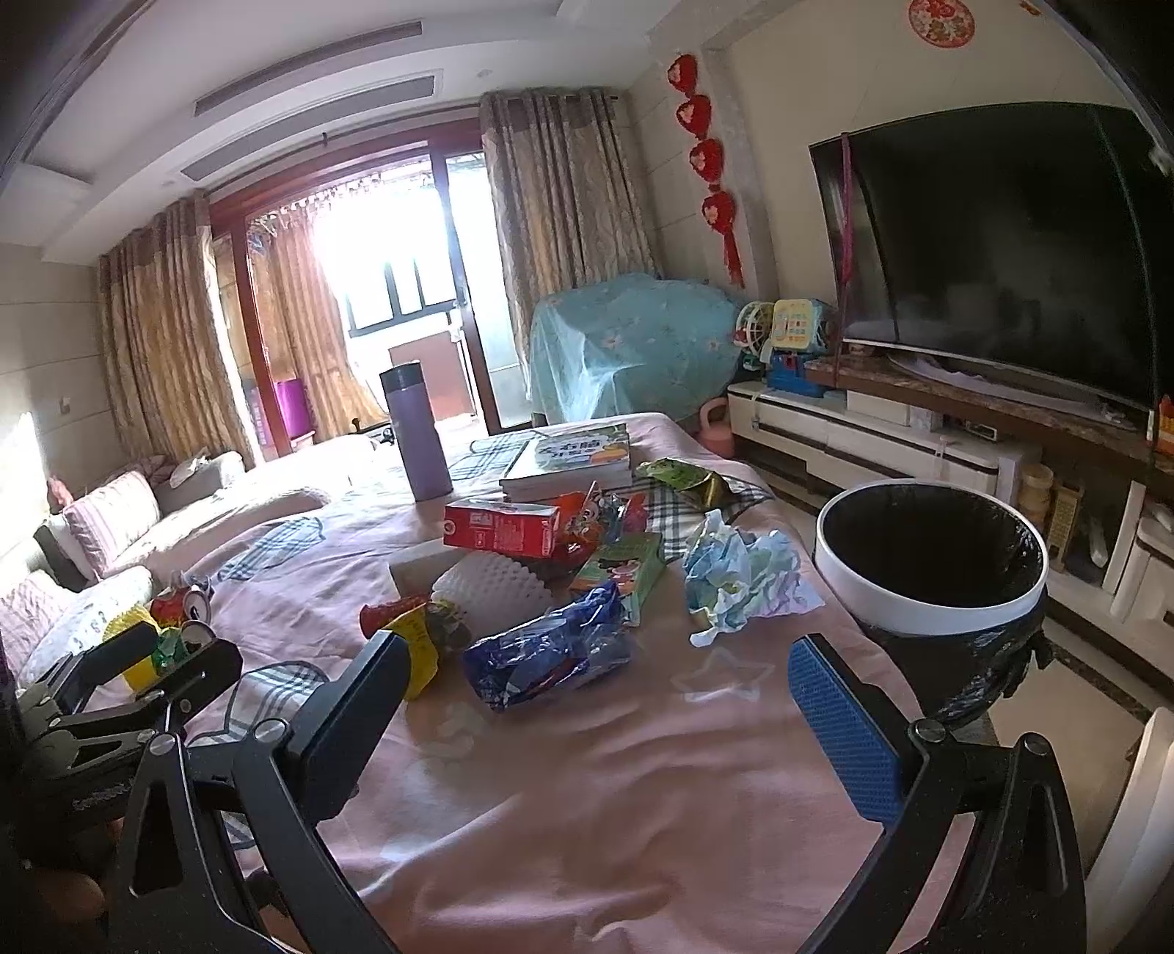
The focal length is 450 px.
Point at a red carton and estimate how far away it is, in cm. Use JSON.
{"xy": [475, 525], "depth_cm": 33.0}
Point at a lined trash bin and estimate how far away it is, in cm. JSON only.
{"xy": [939, 571], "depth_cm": 33.2}
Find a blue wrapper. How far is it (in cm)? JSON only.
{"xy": [569, 647], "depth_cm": 23.5}
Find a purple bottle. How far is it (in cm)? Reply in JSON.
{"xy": [405, 389], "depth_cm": 56.4}
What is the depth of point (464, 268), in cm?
229.0
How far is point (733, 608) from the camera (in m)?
0.24
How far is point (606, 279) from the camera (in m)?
2.45
